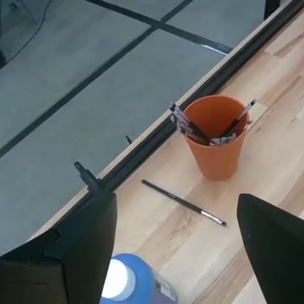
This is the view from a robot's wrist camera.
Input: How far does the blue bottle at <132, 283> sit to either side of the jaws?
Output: Left by 1.2 inches.
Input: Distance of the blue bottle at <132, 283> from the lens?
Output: 8.2 inches.
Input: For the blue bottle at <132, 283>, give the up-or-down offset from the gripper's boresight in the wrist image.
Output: Down by 4.2 inches.
